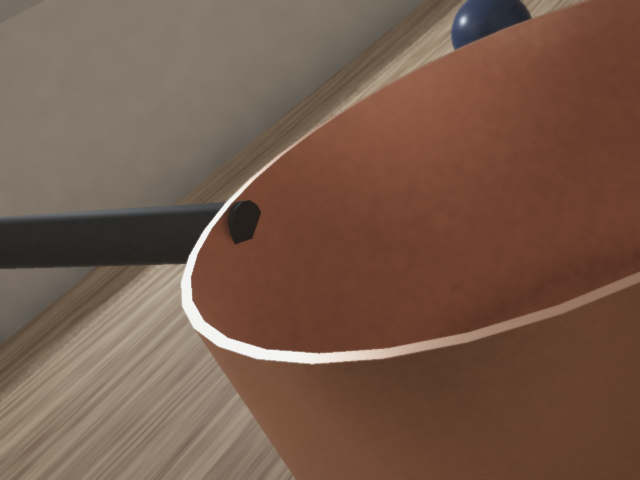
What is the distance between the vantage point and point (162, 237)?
0.295m

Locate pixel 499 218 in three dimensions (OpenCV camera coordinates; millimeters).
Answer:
(76, -9, 349)

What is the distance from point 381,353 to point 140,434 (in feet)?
0.951

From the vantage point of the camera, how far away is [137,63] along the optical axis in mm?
760

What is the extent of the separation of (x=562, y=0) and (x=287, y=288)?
0.557 metres

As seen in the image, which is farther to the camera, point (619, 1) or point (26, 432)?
point (26, 432)

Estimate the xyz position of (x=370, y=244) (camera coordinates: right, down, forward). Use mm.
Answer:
(20, 2, 334)

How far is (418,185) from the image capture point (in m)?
0.339

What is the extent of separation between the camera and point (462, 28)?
0.626m

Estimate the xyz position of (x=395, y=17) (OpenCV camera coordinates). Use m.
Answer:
(0.093, -0.274, 1.020)

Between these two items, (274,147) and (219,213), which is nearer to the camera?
(219,213)

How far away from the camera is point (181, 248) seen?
0.293 meters

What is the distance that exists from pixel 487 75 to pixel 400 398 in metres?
0.194

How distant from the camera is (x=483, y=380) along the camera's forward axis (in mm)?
155

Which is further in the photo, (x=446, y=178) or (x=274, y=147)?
(x=274, y=147)

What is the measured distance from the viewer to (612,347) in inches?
5.85

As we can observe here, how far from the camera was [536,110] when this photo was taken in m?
0.328

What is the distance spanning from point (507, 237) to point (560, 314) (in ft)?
0.691

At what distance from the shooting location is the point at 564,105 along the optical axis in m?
0.323

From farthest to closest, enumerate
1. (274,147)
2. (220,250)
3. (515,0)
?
(274,147), (515,0), (220,250)

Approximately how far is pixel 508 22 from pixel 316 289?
0.374m

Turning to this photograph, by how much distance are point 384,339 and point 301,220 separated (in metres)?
0.065

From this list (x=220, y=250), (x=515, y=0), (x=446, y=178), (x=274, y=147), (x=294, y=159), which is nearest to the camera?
(x=220, y=250)
